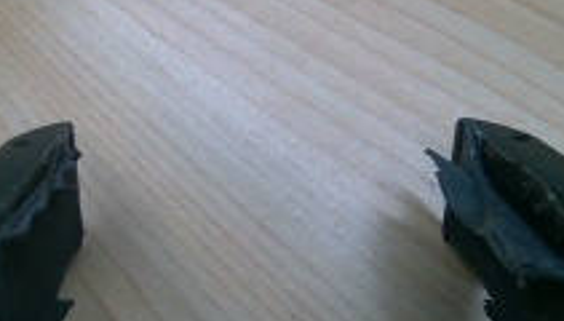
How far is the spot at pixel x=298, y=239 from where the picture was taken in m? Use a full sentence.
The spot at pixel x=298, y=239 lies at roughly 0.107 m from the camera.
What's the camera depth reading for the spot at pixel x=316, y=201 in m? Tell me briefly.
The spot at pixel x=316, y=201 sits 0.111 m from the camera.
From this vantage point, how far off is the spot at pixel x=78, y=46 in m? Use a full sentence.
The camera sees the spot at pixel x=78, y=46 at a depth of 0.121 m.
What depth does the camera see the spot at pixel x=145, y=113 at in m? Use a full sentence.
Seen from the camera, the spot at pixel x=145, y=113 lies at a depth of 0.115 m.
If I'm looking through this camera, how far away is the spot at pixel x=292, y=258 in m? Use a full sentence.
Looking through the camera, the spot at pixel x=292, y=258 is about 0.106 m away.
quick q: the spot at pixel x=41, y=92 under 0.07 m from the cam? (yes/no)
no
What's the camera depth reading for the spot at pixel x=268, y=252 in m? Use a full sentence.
Looking through the camera, the spot at pixel x=268, y=252 is about 0.106 m away.
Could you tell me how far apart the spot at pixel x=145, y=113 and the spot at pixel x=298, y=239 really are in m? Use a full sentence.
The actual distance between the spot at pixel x=145, y=113 and the spot at pixel x=298, y=239 is close to 0.039 m.
